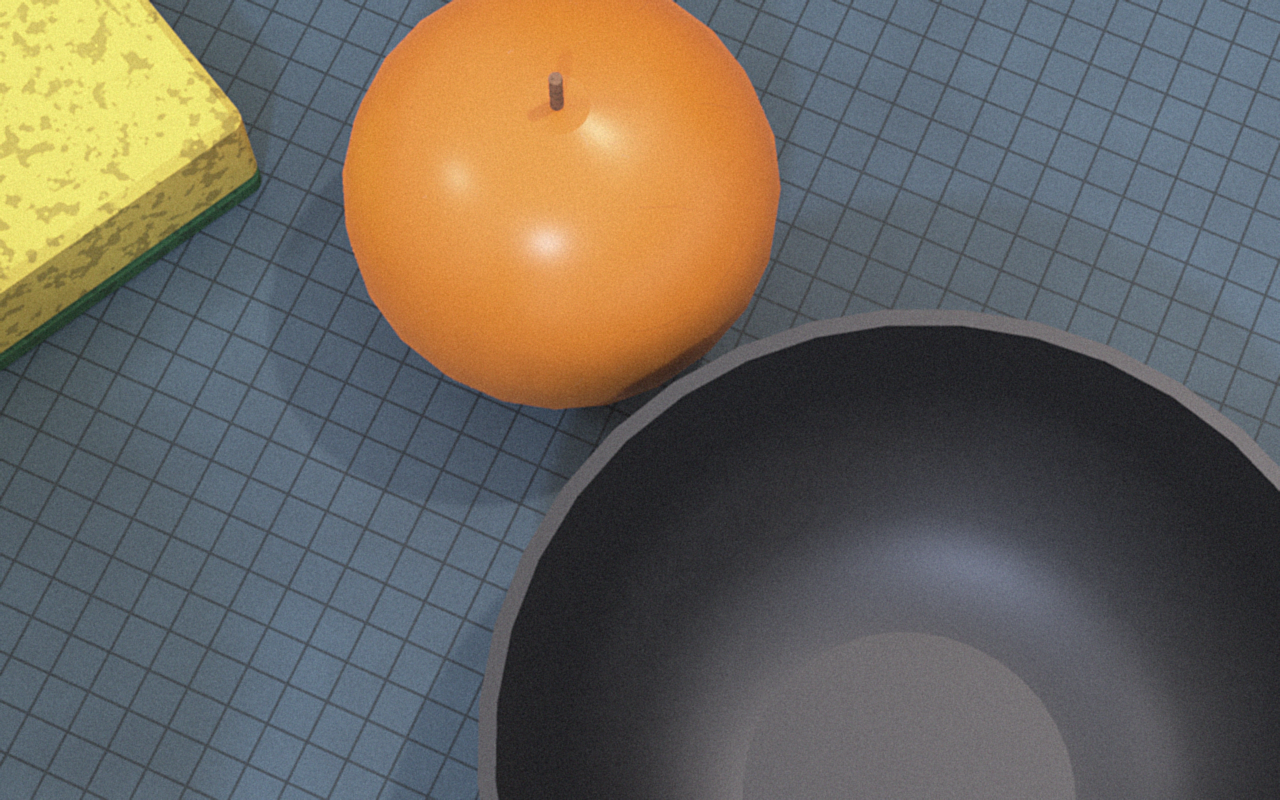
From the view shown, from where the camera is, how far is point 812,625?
0.477 meters

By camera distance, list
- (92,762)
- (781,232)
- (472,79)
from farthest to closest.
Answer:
(781,232)
(92,762)
(472,79)

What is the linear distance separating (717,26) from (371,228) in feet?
0.358

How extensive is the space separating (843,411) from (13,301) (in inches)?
6.26

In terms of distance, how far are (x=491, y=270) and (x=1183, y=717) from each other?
0.502 feet

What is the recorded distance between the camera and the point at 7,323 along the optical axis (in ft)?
1.582

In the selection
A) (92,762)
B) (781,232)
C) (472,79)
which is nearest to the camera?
(472,79)

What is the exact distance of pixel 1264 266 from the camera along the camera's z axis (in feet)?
1.661

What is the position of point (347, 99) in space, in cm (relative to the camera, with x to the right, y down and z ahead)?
(-6.0, -6.2, 51.7)

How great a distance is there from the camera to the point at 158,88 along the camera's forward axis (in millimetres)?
482

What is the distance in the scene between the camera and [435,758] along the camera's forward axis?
47.3cm

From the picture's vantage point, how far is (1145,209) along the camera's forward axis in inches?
20.08

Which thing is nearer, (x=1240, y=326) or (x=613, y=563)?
(x=613, y=563)

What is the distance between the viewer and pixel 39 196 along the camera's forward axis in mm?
475

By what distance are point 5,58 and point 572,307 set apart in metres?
0.131

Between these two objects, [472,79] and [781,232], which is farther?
[781,232]

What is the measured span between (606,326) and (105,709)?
0.125 m

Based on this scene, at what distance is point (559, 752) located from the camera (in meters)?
0.445

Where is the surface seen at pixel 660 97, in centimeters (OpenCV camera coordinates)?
(0.4, -5.3, 43.8)

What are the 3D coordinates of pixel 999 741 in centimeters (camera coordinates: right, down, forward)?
(6.8, 6.4, 47.1)

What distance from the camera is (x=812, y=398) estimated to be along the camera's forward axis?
45.8 cm

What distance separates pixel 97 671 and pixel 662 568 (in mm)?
111
